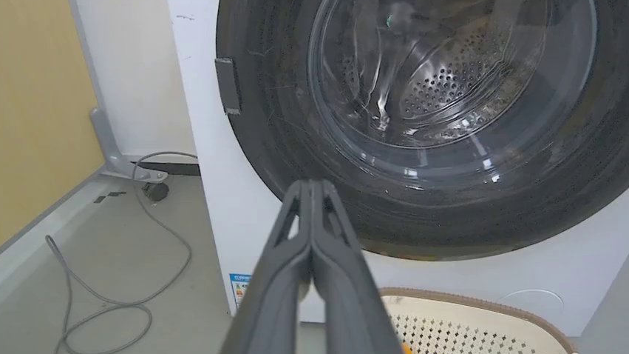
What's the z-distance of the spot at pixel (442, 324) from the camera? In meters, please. 0.549 meters
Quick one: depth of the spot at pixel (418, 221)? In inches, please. 18.5 inches
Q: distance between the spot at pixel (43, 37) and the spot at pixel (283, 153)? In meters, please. 0.761 meters
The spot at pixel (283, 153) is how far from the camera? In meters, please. 0.438 meters
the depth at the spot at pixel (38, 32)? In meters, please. 0.801 meters
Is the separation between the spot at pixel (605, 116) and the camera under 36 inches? Yes
